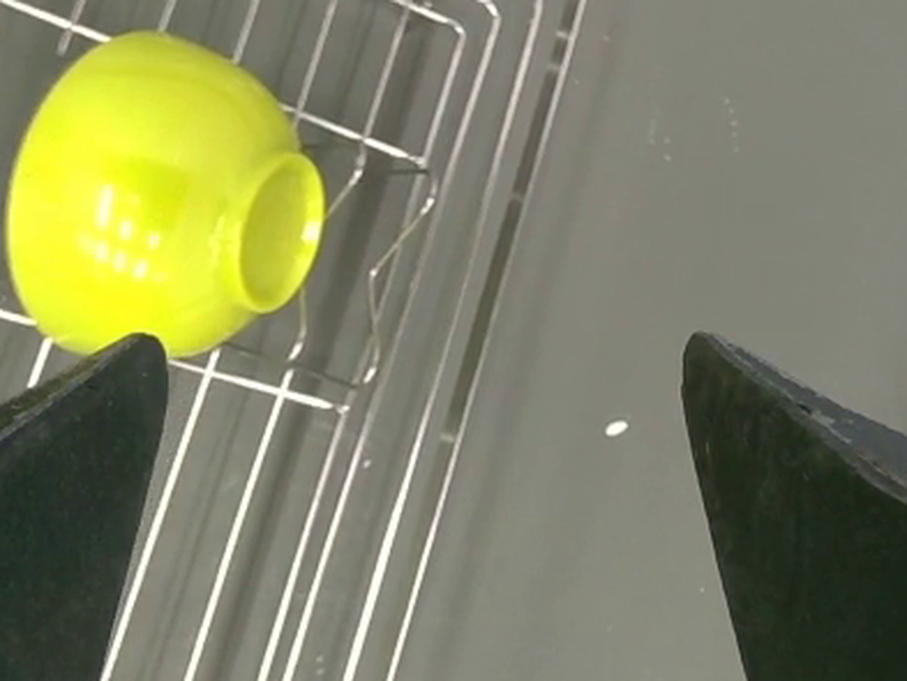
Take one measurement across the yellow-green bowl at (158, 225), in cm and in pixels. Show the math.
Physical size ≈ 9.6 cm
Edges: (11, 187), (324, 202)
Apparent size = √((324 − 11)² + (202 − 187)²) = 313 px
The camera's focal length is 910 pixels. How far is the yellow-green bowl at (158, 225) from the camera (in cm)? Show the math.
Depth = focal length × physical size ÷ apparent size = 910 × 9.6 ÷ 313 = 27.9 cm
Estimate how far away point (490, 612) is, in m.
0.41
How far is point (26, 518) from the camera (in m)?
0.10
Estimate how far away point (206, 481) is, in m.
0.37
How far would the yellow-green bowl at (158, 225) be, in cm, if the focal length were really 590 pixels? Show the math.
Depth = focal length × physical size ÷ apparent size = 590 × 9.6 ÷ 313 = 18.1 cm
